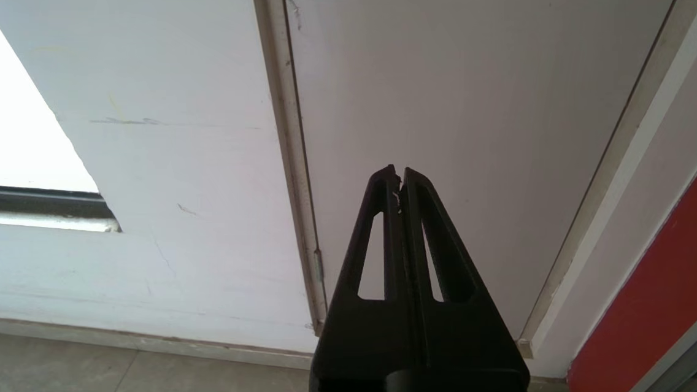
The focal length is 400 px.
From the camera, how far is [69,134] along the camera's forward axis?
0.731 m

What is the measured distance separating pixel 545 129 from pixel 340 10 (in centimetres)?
36.3

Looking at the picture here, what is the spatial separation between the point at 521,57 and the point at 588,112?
5.59 inches

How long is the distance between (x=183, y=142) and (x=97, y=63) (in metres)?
0.169

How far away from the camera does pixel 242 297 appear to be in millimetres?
996

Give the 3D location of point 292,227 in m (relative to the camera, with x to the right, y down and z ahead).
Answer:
(-0.112, 0.064, 0.808)

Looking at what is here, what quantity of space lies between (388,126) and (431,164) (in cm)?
10.5

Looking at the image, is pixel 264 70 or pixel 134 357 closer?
pixel 264 70

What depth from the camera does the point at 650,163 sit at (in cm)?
59.0

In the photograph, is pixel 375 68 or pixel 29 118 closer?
pixel 375 68

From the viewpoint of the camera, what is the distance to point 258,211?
0.792 meters

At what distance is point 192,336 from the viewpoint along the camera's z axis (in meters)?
1.167

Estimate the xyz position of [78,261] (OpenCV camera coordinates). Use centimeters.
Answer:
(-66.5, 16.2, 100.3)

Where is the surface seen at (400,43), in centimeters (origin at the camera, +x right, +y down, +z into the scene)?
(7.5, -21.9, 56.8)

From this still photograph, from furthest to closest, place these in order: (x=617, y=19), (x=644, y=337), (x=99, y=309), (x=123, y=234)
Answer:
(x=99, y=309)
(x=123, y=234)
(x=644, y=337)
(x=617, y=19)

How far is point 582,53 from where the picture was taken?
21.17 inches

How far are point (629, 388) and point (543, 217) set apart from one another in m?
0.352

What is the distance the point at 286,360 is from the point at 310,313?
0.255 metres

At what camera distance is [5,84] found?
30.76 inches

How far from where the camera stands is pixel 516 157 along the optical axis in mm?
658

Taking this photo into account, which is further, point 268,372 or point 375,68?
point 268,372

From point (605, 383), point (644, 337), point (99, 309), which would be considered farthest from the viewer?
point (99, 309)

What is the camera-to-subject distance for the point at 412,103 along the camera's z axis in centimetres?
62.5
